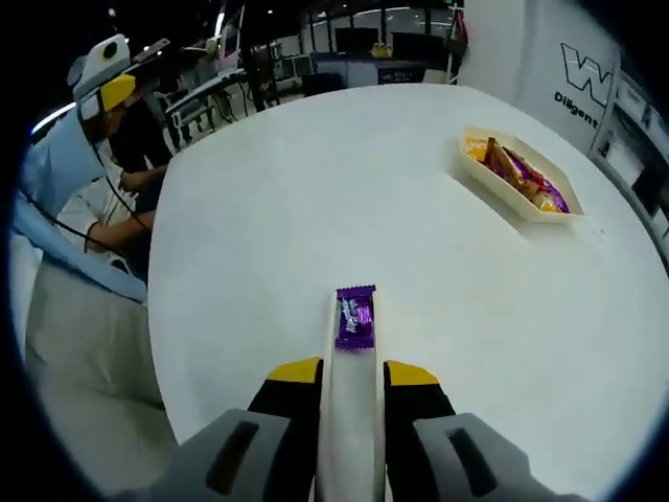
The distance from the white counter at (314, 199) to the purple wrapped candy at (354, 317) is 13.9 centimetres.
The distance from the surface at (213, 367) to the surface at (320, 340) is 8.8 centimetres.
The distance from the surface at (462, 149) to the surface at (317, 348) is 26.6 centimetres.
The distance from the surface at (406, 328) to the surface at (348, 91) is 63.5 centimetres.
